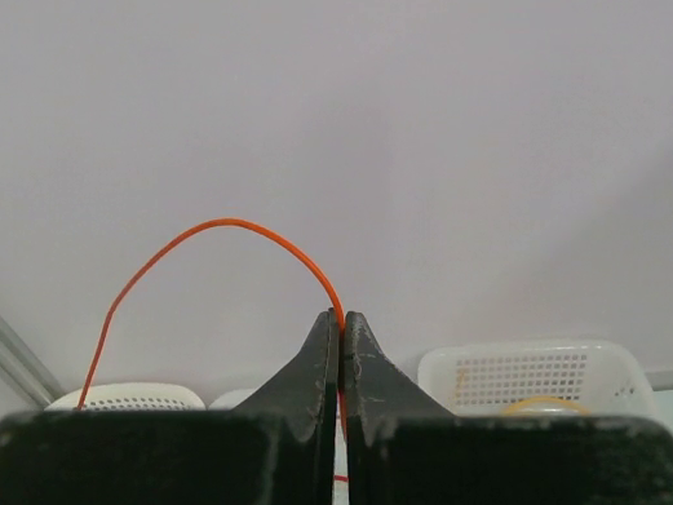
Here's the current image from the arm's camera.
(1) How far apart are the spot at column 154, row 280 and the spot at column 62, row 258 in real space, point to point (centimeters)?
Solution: 9.4 centimeters
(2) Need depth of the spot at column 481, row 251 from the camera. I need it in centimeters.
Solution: 53.6 centimeters
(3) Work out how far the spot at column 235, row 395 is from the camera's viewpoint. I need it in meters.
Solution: 0.629 meters
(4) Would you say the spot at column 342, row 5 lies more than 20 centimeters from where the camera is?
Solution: yep
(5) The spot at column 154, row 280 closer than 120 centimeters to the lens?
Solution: yep
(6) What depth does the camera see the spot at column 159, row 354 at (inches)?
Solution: 25.4 inches
